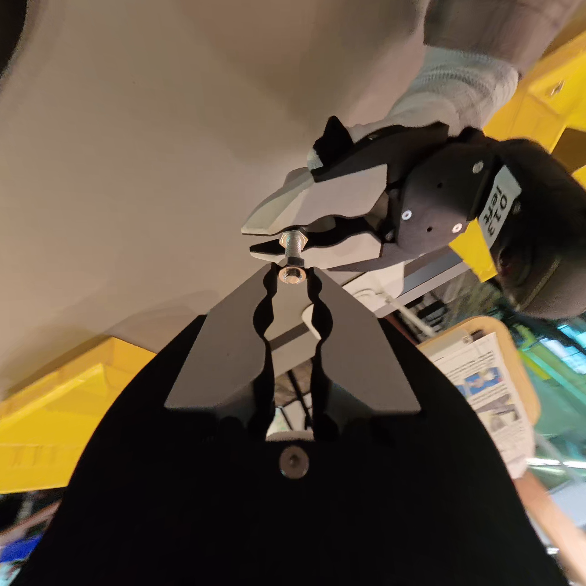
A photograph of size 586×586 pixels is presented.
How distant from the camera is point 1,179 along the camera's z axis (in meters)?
0.183

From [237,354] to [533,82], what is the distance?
1.237ft

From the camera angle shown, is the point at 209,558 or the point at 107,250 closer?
the point at 209,558

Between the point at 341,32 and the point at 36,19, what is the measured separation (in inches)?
7.94

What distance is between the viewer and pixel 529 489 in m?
1.840

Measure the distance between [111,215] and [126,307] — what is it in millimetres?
128

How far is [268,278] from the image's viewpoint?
11.9 centimetres

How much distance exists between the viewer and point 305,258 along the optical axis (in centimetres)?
17.2

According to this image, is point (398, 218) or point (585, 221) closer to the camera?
point (585, 221)

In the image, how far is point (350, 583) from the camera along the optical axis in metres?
0.036

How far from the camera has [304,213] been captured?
14.7cm

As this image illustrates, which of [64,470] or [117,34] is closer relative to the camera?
[117,34]

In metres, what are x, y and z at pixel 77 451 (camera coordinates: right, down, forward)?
(-0.342, 0.251, 0.390)

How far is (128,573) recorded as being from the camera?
0.037 meters

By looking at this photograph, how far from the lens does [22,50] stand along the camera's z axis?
0.480 feet

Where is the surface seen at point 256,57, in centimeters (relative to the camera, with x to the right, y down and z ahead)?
(-2.8, -18.1, 18.9)

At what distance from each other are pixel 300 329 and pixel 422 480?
476mm

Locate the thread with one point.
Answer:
(291, 250)
